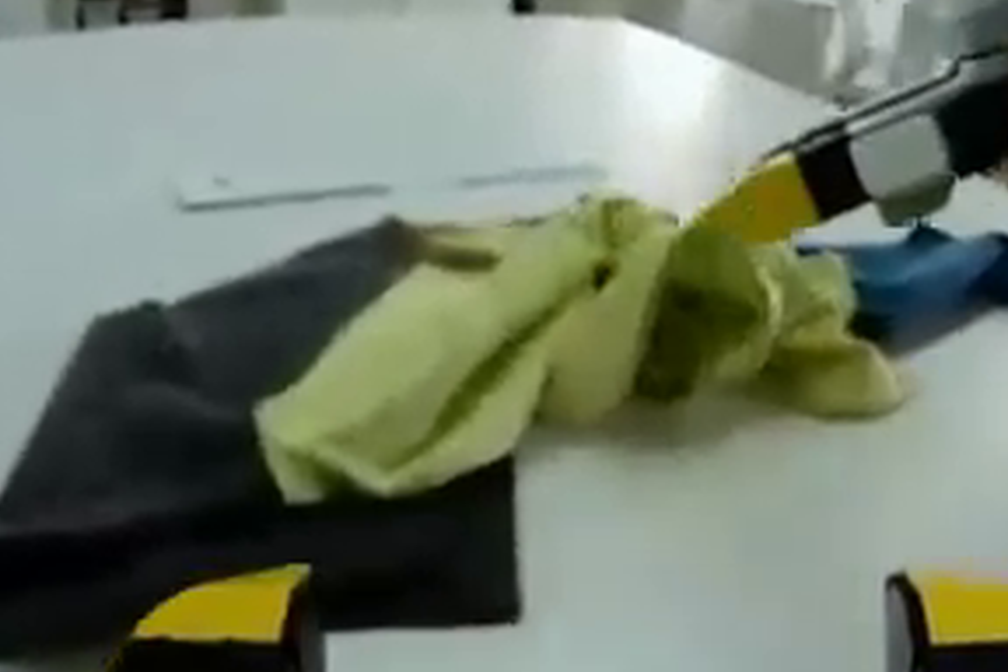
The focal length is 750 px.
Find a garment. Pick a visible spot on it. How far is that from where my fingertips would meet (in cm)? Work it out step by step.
Where the fingertips would meet: at (583, 553), depth ~ 12.4 cm
Garment: at (572, 316), depth ~ 27.2 cm
Ahead = object depth - fingertip depth = 27.2 - 12.4 = 14.8 cm
Right of the fingertips ~ -0.7 cm
Down from the fingertips ~ -3.2 cm
Straight-line distance = sqrt(ahead**2 + right**2 + down**2) = sqrt(14.8**2 + (-0.7)**2 + (-3.2)**2) = 15.2 cm
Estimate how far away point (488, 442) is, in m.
0.234
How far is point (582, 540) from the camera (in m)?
0.222
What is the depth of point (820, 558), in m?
0.226
